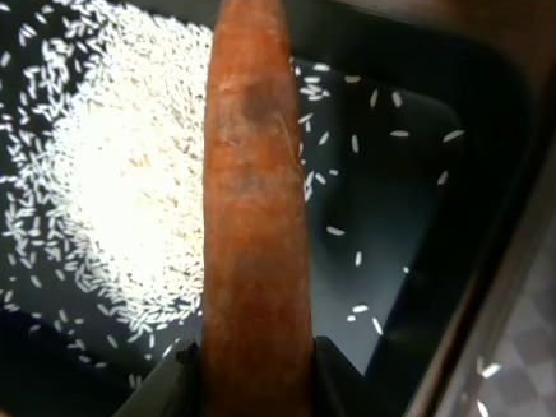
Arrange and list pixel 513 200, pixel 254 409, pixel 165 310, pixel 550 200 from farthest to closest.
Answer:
pixel 165 310
pixel 550 200
pixel 513 200
pixel 254 409

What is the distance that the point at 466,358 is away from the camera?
0.162m

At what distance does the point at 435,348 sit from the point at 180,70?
0.498 ft

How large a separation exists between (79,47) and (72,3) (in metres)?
0.022

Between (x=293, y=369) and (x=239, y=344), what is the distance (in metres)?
0.011

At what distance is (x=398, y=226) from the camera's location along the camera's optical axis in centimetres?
16.7

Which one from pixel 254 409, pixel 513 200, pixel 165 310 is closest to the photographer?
pixel 254 409

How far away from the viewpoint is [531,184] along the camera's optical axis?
6.15 inches

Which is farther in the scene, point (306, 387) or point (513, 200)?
point (513, 200)

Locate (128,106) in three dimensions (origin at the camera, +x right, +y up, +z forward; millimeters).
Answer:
(-68, 46, 185)

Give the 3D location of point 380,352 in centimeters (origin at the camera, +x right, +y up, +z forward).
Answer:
(4.1, -5.9, 17.0)

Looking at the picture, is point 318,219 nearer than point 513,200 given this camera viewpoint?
No

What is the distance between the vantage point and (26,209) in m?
0.199

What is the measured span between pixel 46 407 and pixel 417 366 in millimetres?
159

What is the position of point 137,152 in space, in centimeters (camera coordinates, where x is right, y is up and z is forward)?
(-6.4, 2.5, 18.4)

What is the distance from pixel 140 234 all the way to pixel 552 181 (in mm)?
165

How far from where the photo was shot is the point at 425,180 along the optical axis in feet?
0.538

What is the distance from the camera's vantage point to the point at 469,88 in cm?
15.2

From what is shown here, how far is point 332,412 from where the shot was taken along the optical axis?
0.063m

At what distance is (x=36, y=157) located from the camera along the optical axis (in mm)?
196

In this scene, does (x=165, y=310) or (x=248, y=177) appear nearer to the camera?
(x=248, y=177)

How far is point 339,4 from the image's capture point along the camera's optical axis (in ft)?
0.554

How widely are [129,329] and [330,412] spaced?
151 millimetres
